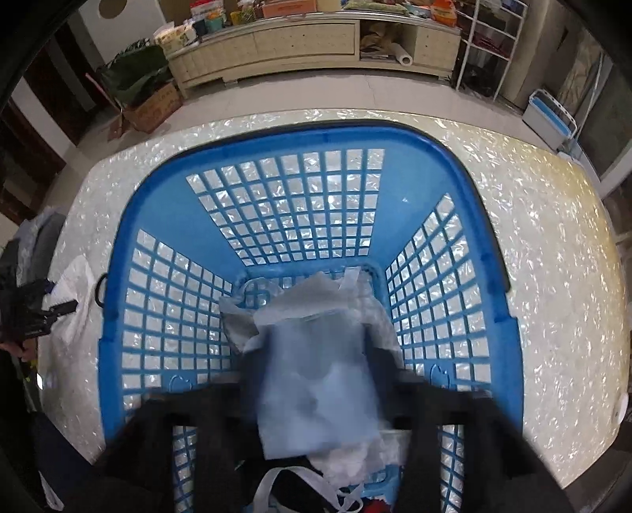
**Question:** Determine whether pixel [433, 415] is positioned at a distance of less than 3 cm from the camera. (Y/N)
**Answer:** N

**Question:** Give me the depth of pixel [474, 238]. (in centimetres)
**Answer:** Approximately 8.7 cm.

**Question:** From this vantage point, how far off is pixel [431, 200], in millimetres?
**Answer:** About 117 mm.

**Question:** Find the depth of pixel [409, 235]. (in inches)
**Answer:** That's 5.8 in.

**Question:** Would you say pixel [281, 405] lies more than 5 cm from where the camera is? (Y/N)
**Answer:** Y

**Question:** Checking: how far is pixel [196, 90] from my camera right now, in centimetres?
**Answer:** Approximately 113.4 cm.

